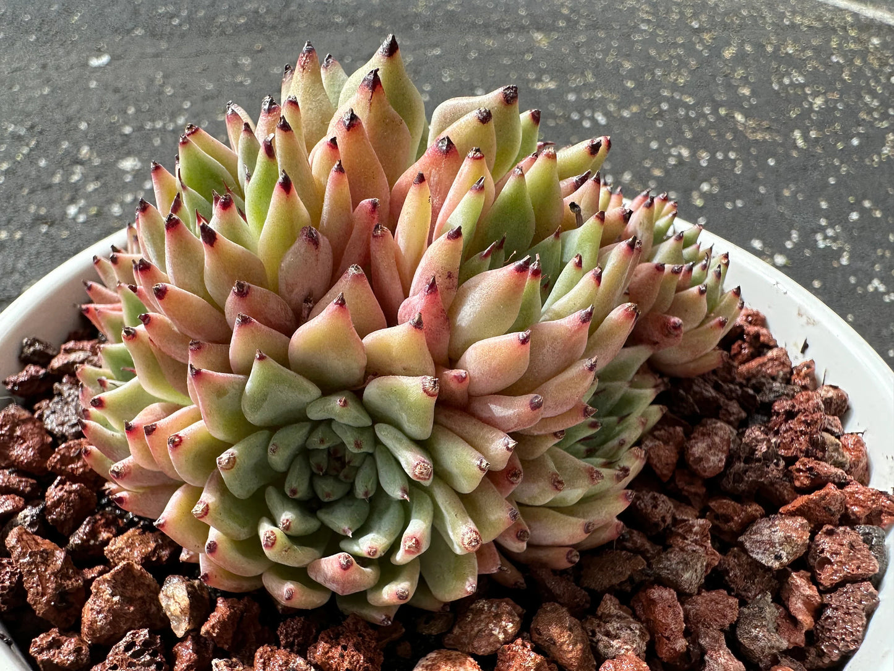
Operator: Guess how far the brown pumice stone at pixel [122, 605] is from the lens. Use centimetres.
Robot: It's 18.9 centimetres away.
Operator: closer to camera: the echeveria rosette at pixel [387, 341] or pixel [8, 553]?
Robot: The echeveria rosette at pixel [387, 341] is closest.
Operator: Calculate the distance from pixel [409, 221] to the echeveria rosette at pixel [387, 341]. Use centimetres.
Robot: Roughly 1.9 centimetres.
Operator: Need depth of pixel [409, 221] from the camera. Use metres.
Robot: I'd say 0.177 metres.
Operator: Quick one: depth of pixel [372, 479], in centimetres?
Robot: 17.8 centimetres from the camera.
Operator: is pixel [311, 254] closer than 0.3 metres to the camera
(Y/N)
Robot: Y.
